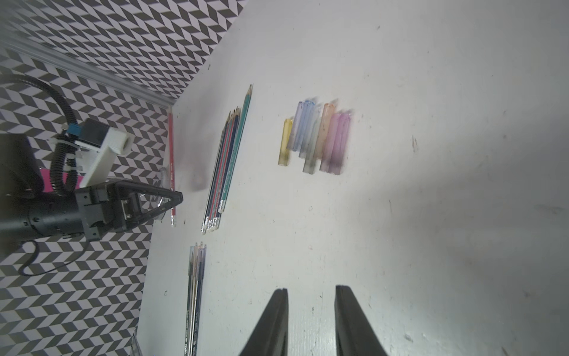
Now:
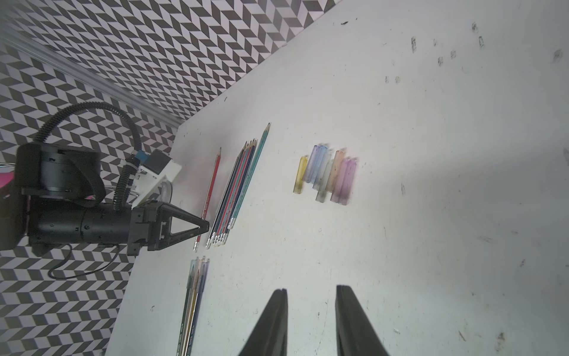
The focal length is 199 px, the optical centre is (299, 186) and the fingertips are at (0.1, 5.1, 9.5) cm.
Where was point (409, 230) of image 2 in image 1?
[424, 202]
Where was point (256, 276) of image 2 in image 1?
[248, 264]
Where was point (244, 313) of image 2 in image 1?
[240, 303]
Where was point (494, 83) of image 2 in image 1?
out of view
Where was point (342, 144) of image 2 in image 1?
[332, 95]
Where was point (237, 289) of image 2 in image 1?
[231, 277]
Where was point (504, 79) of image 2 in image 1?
out of view
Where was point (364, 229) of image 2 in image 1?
[362, 204]
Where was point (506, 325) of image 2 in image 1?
out of view
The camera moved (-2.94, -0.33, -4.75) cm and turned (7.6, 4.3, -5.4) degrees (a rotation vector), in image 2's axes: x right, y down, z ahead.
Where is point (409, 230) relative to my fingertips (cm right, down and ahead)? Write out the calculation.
In image 1: (424, 202)
Lens distortion: small
Without the rotation = (424, 202) rotated by (-7.6, -4.3, 5.4) degrees = (403, 239)
Shift in y = 239 - 230 = 9 px, too small to triangulate
Estimated depth ~ 16.9 cm
Right of the camera ~ 9.3 cm
Down from the camera ~ 3.4 cm
Offset = (right, down, depth) - fingertips = (9.3, 3.4, 16.9) - (0.1, 5.1, 9.5) = (9.2, -1.7, 7.4) cm
Between the fingers? no
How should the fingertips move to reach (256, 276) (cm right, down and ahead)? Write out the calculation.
In image 1: (248, 264)
Lens distortion: small
Without the rotation = (248, 264) rotated by (-7.6, -4.3, 5.4) degrees = (219, 292)
Shift in x = 219 - 256 = -37 px
Pixels from centre = 219 - 299 = -80 px
Depth = (focal length * move right - pixels from centre * move ahead) / shift = (199 * (-2.94) - (-80) * (-4.75)) / (-37) = (-585.06 - 380) / (-37) = -965.06 / (-37) = 26.1 cm
Right of the camera ~ -5.7 cm
Down from the camera ~ 11.1 cm
Offset = (right, down, depth) - fingertips = (-5.7, 11.1, 26.1) - (0.1, 5.1, 9.5) = (-5.8, 6.0, 16.6) cm
Between the fingers? no
